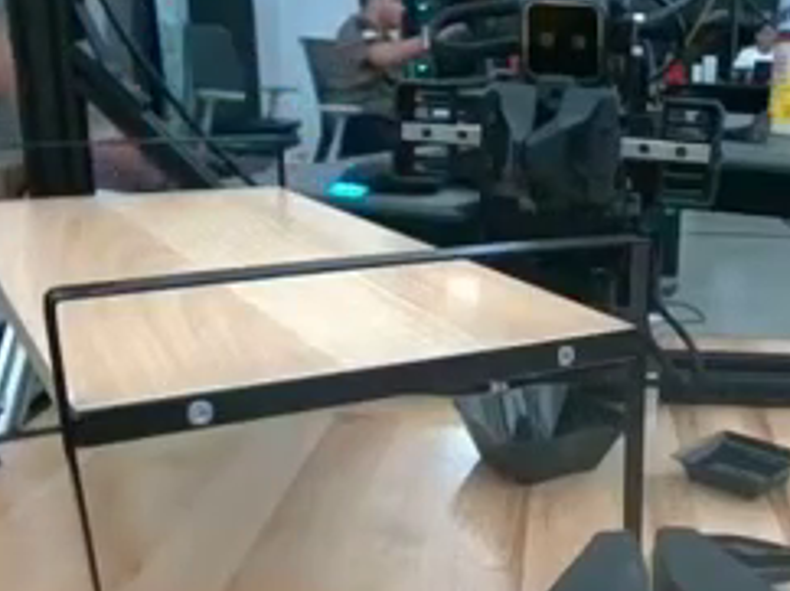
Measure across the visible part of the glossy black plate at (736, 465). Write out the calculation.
True span ≈ 6.5 cm
Opposite edges: (686, 448), (789, 479)
Span in pixels = √((789 - 686)² + (479 - 448)²) = 108 px
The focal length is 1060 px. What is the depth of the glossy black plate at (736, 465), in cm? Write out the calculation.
Depth = focal length · true span / span in pixels = 1060 · 6.5 / 108 = 63.8 cm
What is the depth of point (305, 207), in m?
0.62
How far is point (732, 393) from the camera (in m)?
0.77
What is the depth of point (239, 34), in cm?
545.6
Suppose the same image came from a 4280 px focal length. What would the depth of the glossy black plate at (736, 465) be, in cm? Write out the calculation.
Depth = focal length · true span / span in pixels = 4280 · 6.5 / 108 = 257.6 cm
